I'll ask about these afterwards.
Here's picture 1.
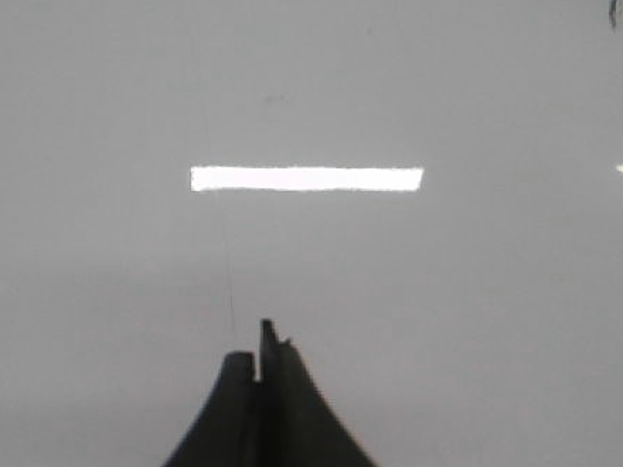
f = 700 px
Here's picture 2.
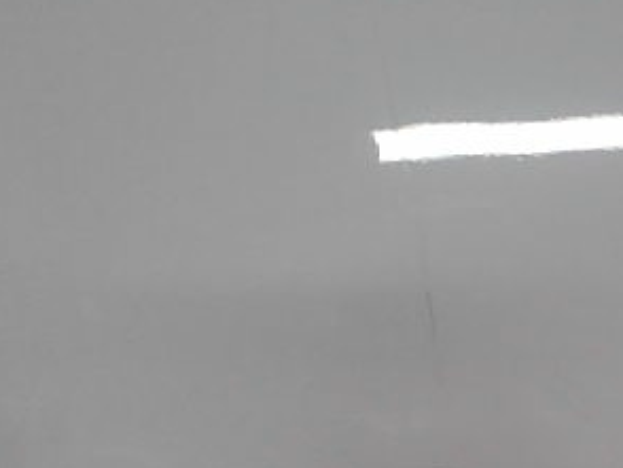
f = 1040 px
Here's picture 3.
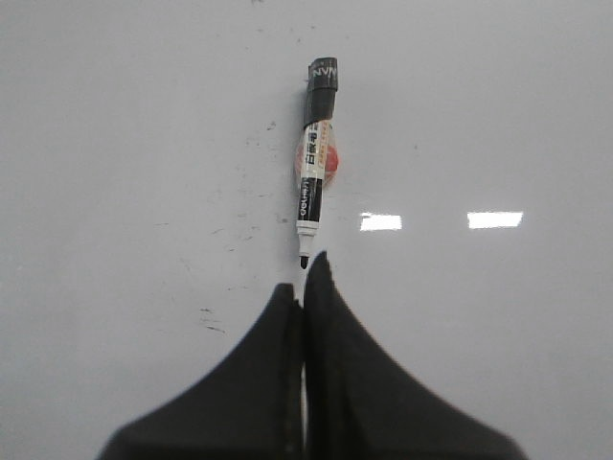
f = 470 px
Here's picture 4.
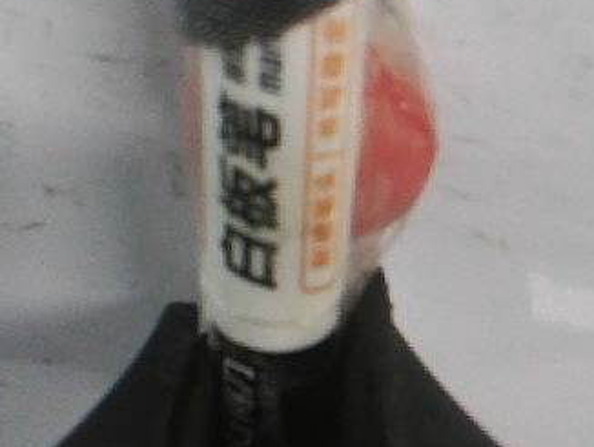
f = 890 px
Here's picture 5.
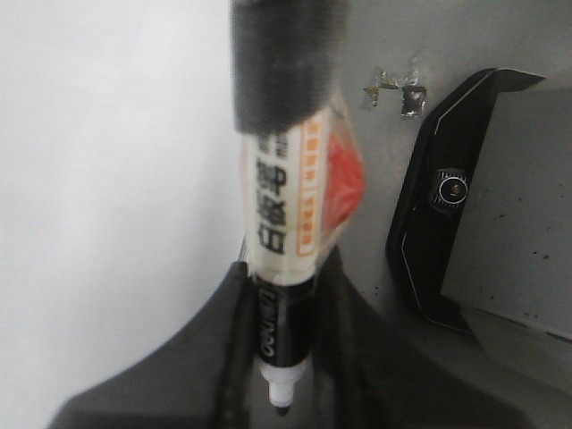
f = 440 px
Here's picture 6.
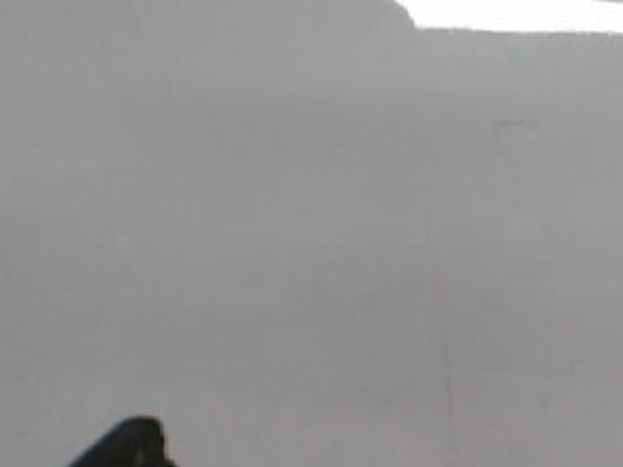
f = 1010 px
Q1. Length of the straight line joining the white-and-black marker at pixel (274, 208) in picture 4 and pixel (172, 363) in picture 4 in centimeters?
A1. Around 2.5 cm.

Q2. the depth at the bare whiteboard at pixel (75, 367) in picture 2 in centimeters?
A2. The depth is 31.3 cm.

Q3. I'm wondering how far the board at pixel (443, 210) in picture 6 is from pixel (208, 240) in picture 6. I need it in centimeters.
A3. It's about 8.2 cm.

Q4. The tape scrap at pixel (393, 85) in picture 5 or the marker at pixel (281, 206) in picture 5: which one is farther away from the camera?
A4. The tape scrap, I'd say.

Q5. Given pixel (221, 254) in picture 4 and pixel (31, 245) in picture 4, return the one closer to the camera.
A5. Pretty sure it's pixel (221, 254) in picture 4.

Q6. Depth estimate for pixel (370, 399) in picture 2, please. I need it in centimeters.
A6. Around 29.7 cm.

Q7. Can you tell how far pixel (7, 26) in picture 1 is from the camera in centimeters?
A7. It's 31.1 cm away.

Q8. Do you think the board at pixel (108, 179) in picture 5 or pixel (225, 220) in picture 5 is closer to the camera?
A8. That would be the board at pixel (108, 179) in picture 5.

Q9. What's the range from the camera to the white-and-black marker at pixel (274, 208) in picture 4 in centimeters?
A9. The depth is 8.9 cm.

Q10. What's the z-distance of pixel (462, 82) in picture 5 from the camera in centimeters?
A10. Looks like 94.0 cm.

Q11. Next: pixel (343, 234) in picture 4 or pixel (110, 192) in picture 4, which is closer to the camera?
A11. Pixel (343, 234) in picture 4, it seems.

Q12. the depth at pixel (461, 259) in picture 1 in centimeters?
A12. Maybe 31.8 cm.

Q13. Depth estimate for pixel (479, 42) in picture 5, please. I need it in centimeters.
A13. That's 96.8 cm.

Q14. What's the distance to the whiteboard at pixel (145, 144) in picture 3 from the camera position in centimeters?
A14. I'd say 33.8 cm.

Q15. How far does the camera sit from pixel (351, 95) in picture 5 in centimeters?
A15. About 99.0 cm.

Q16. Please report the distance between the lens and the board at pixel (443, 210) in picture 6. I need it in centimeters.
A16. 34.1 cm.

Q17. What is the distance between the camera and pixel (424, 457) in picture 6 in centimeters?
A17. The camera is 34.8 cm from pixel (424, 457) in picture 6.

